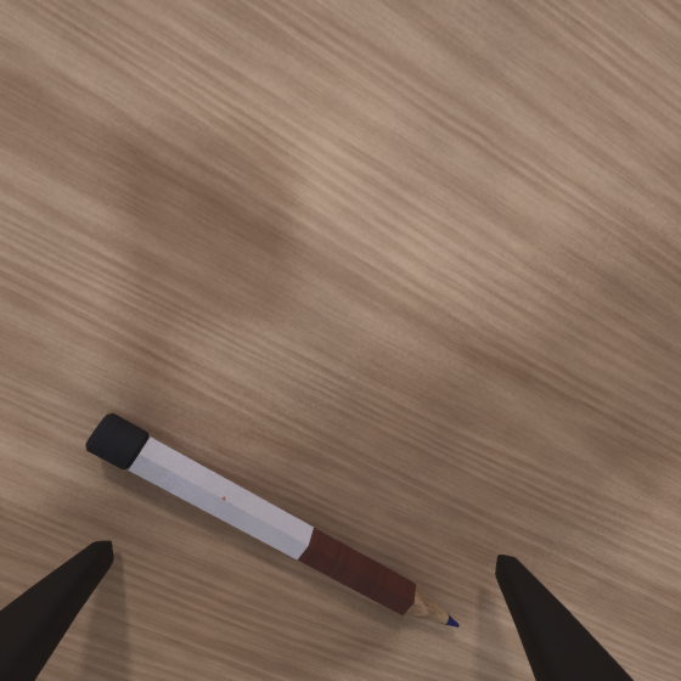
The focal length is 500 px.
dist the point at (590,485) to the pencil located at (258,517):
9.2 cm
depth at the pencil located at (258,517):
12.2 cm
Distance (the point at (547,248), the point at (352,547)):
9.4 cm
measured distance the point at (265,336) to the point at (533,318):
6.6 cm
the point at (547,248) depth estimate:
11.9 cm
depth of the point at (355,668):
14.9 cm
